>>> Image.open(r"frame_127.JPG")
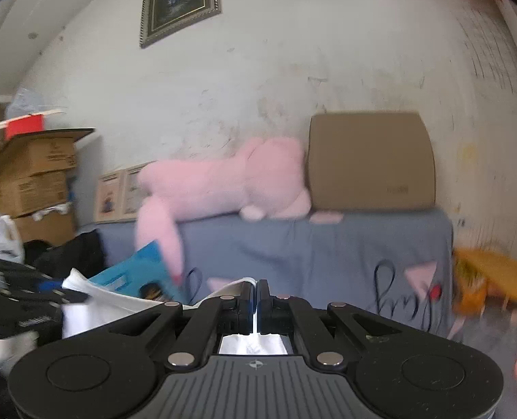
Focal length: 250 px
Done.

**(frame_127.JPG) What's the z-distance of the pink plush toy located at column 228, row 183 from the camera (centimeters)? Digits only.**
74.1

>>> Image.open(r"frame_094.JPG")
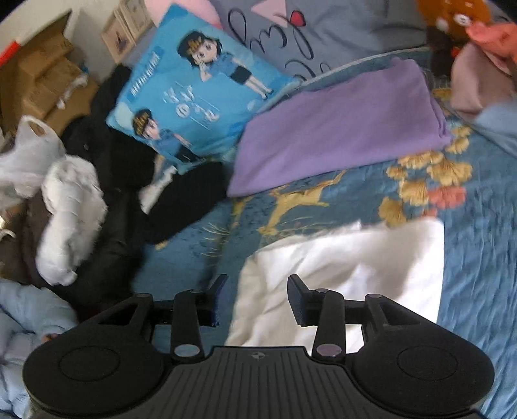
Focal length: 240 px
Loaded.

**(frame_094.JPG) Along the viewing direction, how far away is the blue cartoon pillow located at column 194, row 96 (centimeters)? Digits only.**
50.2

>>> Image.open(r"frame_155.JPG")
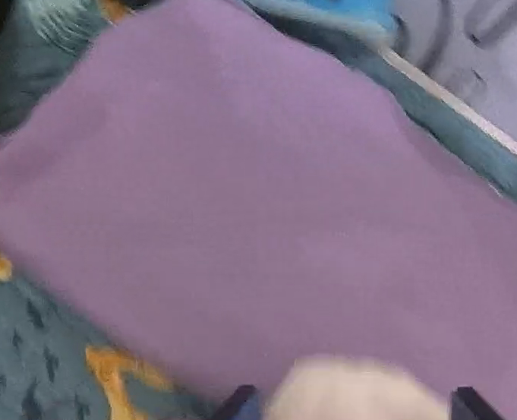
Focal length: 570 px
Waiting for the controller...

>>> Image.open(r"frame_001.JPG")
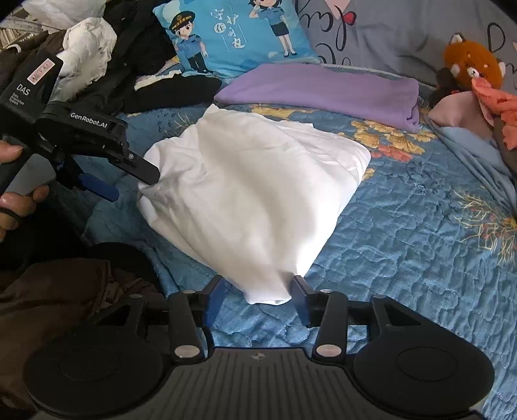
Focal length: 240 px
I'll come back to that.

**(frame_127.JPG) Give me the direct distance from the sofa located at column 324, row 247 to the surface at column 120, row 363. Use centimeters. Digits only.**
64.2

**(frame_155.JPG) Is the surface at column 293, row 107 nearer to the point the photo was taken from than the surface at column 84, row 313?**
no

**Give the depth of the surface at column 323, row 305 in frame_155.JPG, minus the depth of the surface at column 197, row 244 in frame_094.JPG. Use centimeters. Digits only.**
-25.0

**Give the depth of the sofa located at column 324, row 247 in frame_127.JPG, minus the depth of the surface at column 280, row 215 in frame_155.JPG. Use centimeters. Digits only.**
38.8

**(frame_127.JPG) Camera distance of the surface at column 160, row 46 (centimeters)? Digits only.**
92.1

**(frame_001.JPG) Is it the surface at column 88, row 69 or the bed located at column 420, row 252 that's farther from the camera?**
surface at column 88, row 69

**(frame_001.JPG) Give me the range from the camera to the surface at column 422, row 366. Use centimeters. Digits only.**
4.2

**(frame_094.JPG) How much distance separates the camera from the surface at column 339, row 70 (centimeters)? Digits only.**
47.0

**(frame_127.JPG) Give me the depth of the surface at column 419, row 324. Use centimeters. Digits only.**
53.8

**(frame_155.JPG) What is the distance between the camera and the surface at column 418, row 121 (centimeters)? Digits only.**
42.3

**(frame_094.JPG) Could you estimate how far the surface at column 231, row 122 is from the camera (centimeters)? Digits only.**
54.7

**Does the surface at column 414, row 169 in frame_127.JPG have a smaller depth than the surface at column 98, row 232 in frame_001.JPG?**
no

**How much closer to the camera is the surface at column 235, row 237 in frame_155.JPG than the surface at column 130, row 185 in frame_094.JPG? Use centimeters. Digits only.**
42.6

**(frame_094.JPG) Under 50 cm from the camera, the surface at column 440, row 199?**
yes

